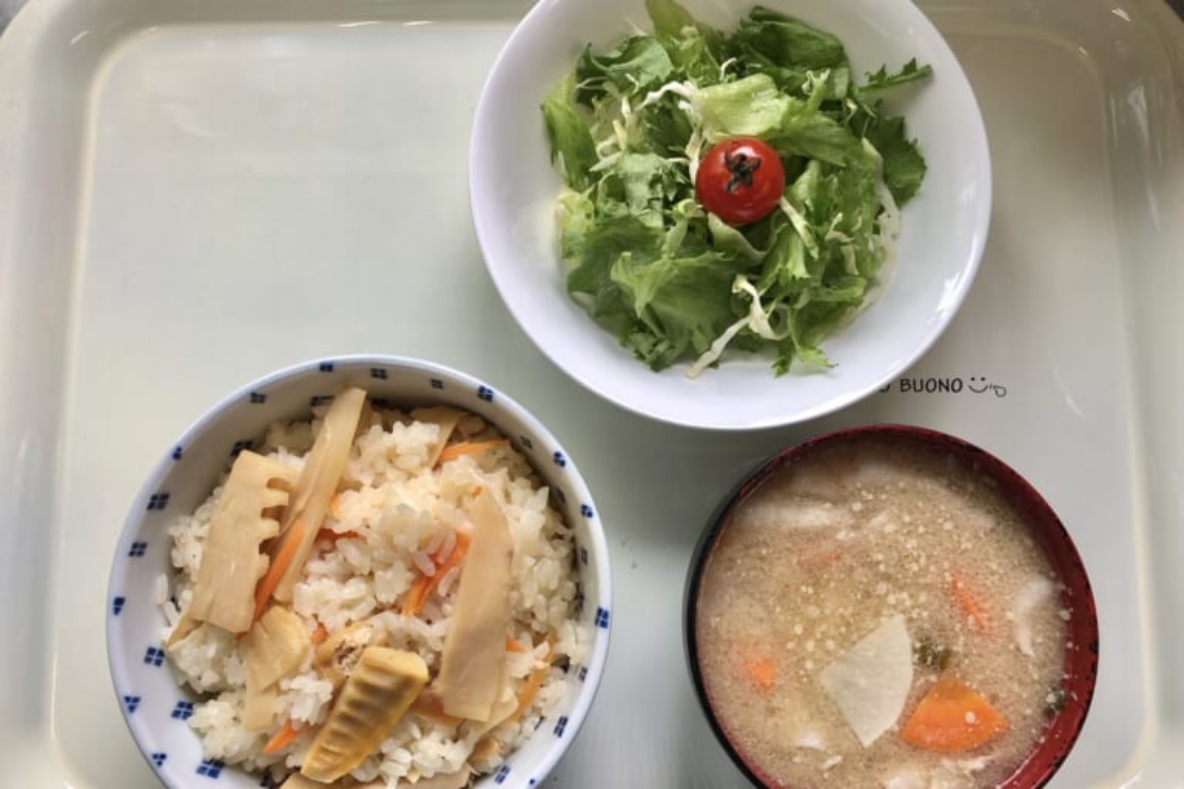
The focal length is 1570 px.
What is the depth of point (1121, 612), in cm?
45.3
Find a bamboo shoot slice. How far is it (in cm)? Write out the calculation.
Pixel: (480, 618)
Opposite edges: (464, 717), (492, 495)
Apparent size = √((492 − 464)² + (717 − 495)²) = 224 px
True size ≈ 5.4 cm
Depth = focal length × true size / apparent size = 1570 × 5.4 / 224 = 37.8 cm
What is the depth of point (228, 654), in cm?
39.5
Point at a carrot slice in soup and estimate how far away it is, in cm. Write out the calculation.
Pixel: (953, 718)
Opposite edges: (905, 723), (1005, 717)
Apparent size = √((1005 − 905)² + (723 − 717)²) = 100 px
True size ≈ 2.6 cm
Depth = focal length × true size / apparent size = 1570 × 2.6 / 100 = 40.8 cm
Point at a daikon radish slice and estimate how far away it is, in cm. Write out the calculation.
Pixel: (873, 680)
Opposite edges: (856, 735), (898, 614)
Apparent size = √((898 − 856)² + (735 − 614)²) = 128 px
True size ≈ 3.3 cm
Depth = focal length × true size / apparent size = 1570 × 3.3 / 128 = 40.5 cm
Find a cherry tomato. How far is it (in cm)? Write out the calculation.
Pixel: (740, 179)
Opposite edges: (699, 201), (780, 159)
Apparent size = √((780 − 699)² + (201 − 159)²) = 91 px
True size ≈ 2.5 cm
Depth = focal length × true size / apparent size = 1570 × 2.5 / 91 = 43.1 cm
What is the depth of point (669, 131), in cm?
45.4
